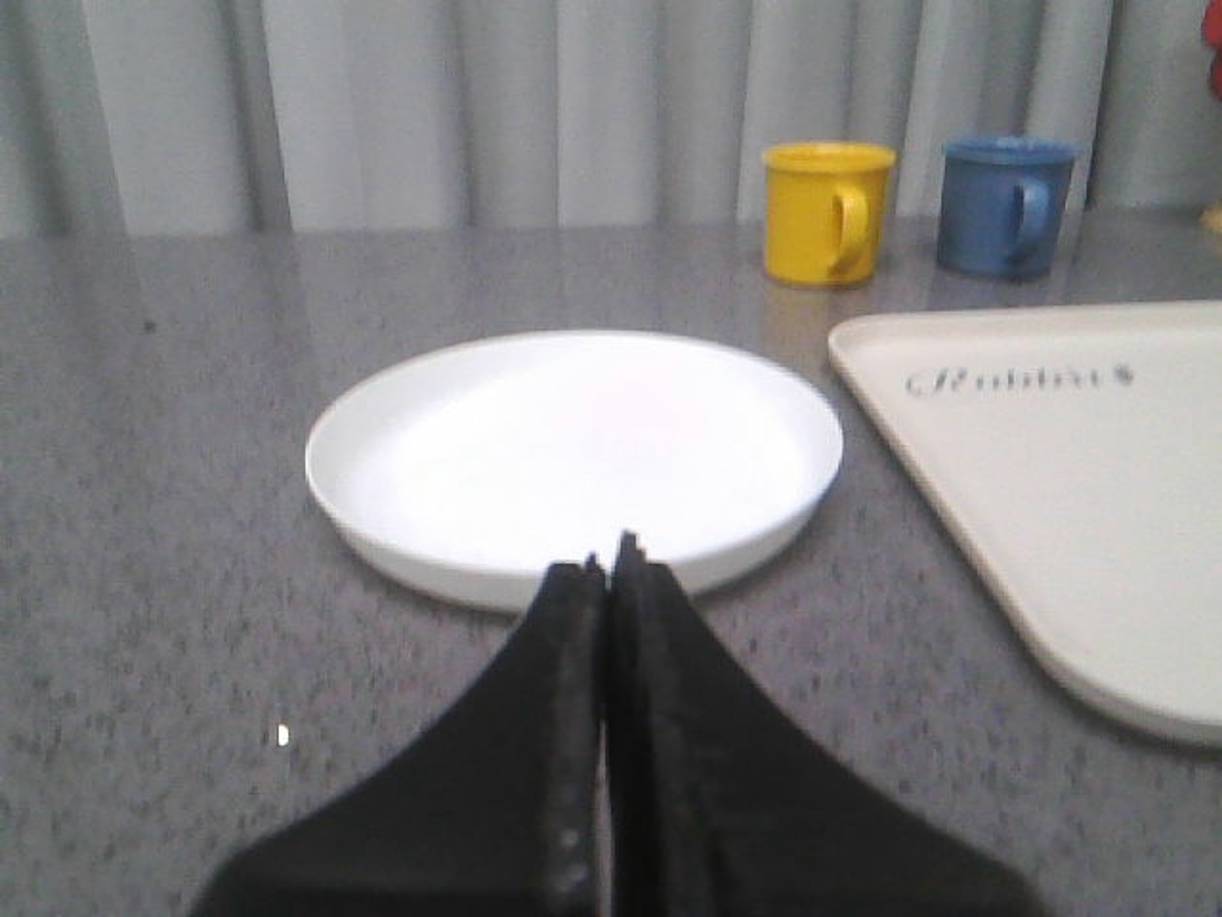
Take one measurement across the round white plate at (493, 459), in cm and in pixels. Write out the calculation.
Physical size ≈ 17.7 cm
Edge pixels: (314, 494), (840, 438)
Apparent size = √((840 - 314)² + (494 - 438)²) = 529 px
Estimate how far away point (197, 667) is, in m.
0.249
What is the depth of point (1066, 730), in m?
0.224
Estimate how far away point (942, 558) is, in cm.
29.1
